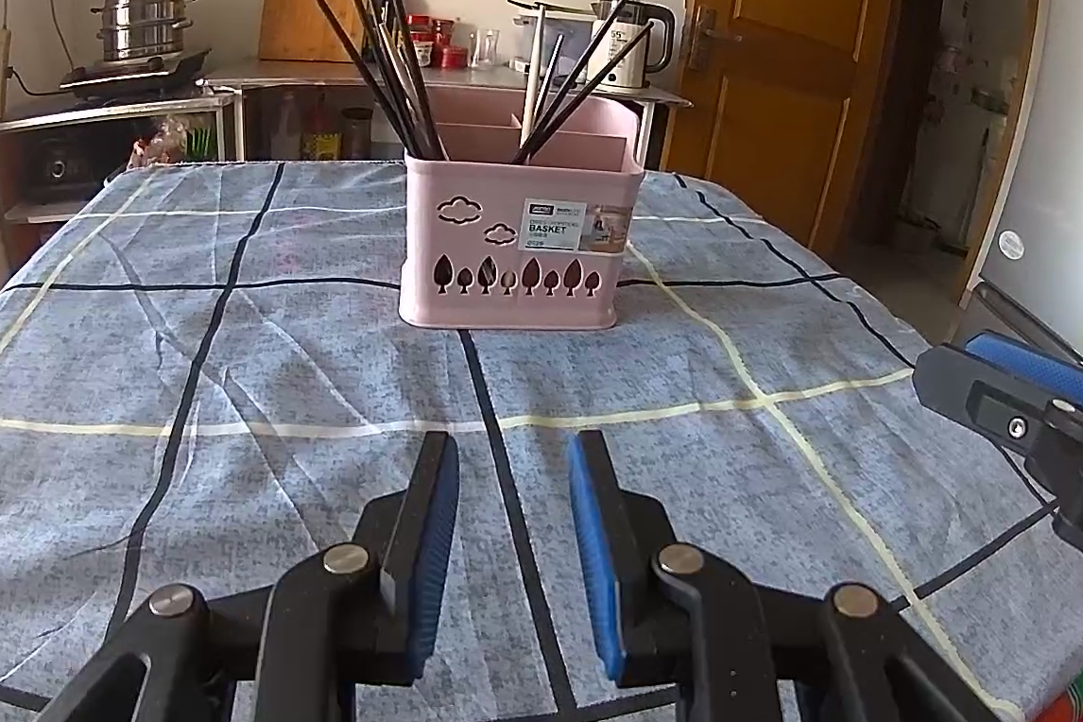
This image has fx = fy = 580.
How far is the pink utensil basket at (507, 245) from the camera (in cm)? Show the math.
Real size ≈ 13.8 cm
Opposite edges: (407, 206), (629, 216)
Size in the image = √((629 − 407)² + (216 − 206)²) = 222 px
Depth = focal length × real size ÷ size in the image = 580 × 13.8 ÷ 222 = 36.1 cm
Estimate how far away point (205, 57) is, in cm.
138.4
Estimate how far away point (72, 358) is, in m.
0.283
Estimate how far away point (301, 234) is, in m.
0.464
